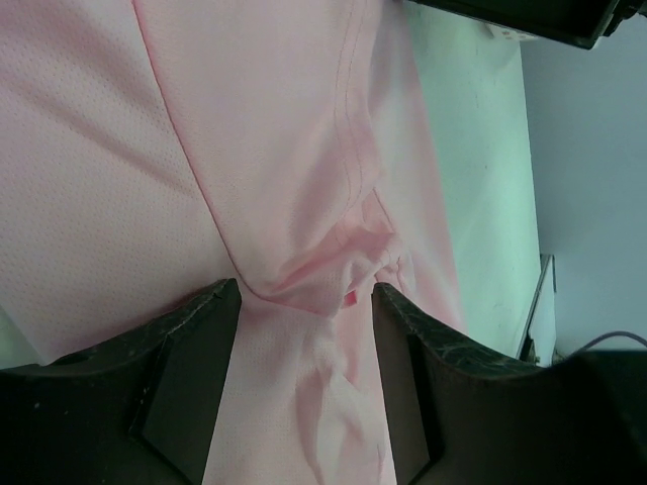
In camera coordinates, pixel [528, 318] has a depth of 60 centimeters.
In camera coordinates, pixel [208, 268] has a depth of 14 centimeters.
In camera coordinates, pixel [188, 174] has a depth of 13 centimeters.
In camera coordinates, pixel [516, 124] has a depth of 47 centimeters.
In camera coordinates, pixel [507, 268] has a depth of 48 centimeters.
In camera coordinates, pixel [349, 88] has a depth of 20 centimeters.
